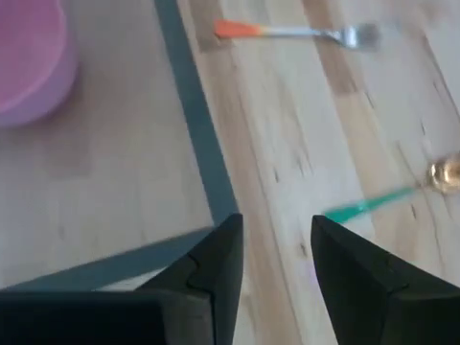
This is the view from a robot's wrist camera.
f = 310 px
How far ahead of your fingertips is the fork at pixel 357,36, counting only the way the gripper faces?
286 mm ahead.
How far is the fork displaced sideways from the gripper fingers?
Close to 112 mm to the right.
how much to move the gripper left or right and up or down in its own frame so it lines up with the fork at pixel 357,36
The in-plane displacement from the gripper axis to the fork at pixel 357,36 amounts to 112 mm to the right and 79 mm up.
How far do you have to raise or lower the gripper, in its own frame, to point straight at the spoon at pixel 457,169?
The up/down offset of the spoon at pixel 457,169 from the tool axis, in the gripper's own frame, is 49 mm down.
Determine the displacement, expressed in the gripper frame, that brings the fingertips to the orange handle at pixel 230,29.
Estimate: 32 mm to the left, 86 mm up and 287 mm forward.
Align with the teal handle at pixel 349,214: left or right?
Right, that's it.
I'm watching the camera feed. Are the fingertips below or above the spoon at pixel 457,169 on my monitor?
In the photo, the fingertips are below the spoon at pixel 457,169.
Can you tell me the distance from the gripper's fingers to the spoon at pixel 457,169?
The spoon at pixel 457,169 is 286 mm away.
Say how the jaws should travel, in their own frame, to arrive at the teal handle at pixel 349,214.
Measured from the fingertips in the gripper's frame, the teal handle at pixel 349,214 lies 86 mm to the right, 86 mm down and 171 mm forward.
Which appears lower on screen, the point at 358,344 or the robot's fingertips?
The point at 358,344 is lower in the photo.
